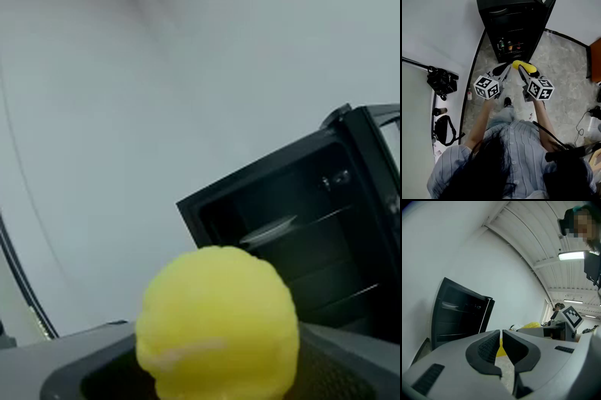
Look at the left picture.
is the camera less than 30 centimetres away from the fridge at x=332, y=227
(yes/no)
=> no
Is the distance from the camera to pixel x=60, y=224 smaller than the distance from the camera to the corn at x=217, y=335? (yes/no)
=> no
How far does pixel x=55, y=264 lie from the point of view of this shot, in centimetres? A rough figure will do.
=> 63
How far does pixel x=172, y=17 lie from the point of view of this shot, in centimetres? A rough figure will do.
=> 126
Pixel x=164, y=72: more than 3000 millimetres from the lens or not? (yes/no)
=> no
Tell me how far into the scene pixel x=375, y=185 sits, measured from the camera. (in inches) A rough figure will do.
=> 13
